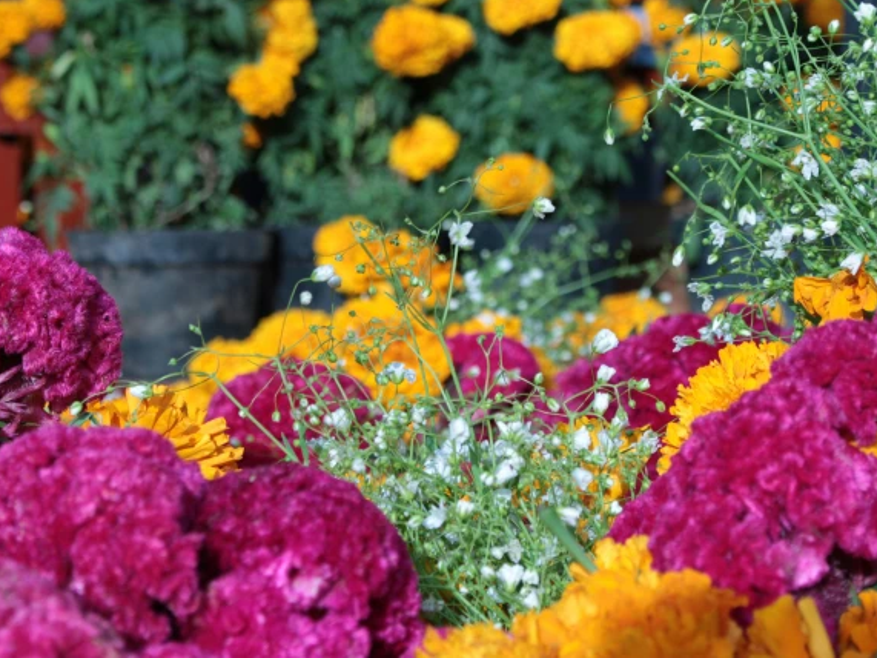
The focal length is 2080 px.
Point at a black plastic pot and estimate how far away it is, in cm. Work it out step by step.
Pixel: (177, 288)
Edge pixels: (106, 291), (266, 285)
Size in pixels = sqrt((266 - 106)^2 + (291 - 285)^2) = 160 px
True size ≈ 17.2 cm
Distance from the camera = focal length * true size / size in pixels = 2080 * 17.2 / 160 = 223.6 cm
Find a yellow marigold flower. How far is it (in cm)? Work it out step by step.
Pixel: (635, 611)
Edge pixels: (518, 617), (742, 604)
Size in pixels = sqrt((742 - 518)^2 + (617 - 604)^2) = 224 px
True size ≈ 8.1 cm
Distance from the camera = focal length * true size / size in pixels = 2080 * 8.1 / 224 = 75.2 cm
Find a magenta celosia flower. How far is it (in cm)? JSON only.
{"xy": [768, 500], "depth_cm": 78.3}
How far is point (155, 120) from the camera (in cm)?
229.1
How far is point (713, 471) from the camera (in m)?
0.797
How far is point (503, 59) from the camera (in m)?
2.443
